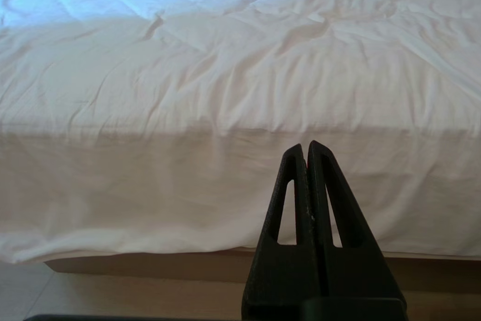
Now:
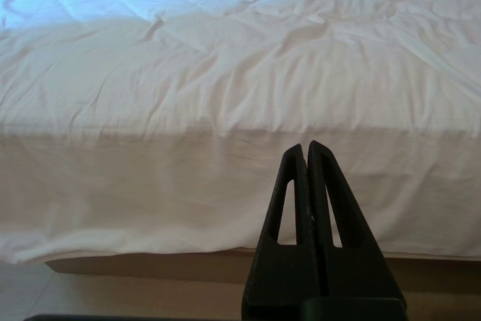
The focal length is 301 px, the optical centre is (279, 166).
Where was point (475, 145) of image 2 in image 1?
[475, 144]
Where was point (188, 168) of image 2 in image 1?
[187, 167]
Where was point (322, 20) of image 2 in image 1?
[322, 18]
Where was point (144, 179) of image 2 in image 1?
[144, 178]
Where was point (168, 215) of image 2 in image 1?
[168, 215]
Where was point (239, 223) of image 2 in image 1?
[238, 223]
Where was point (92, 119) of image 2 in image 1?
[91, 118]
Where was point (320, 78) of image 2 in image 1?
[320, 77]
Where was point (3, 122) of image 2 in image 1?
[1, 121]
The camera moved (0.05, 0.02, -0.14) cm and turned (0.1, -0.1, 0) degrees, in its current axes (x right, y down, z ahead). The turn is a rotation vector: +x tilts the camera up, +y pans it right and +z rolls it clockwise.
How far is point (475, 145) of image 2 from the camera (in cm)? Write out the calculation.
Match in image 1: (475, 144)
Lens distortion: small
With the camera's turn undone = (475, 144) rotated by (-0.1, 0.1, 0) degrees = (476, 145)
Parallax in x = 476 − 475 = 1 px, too small to triangulate
Depth by eye ≈ 34.6 cm
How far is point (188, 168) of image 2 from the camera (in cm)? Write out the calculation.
Match in image 1: (187, 167)
Lens distortion: small
With the camera's turn undone = (187, 167) rotated by (-0.1, 0.1, 0) degrees = (188, 168)
Parallax in x = 188 − 188 = 0 px, too small to triangulate
Depth by eye ≈ 39.3 cm
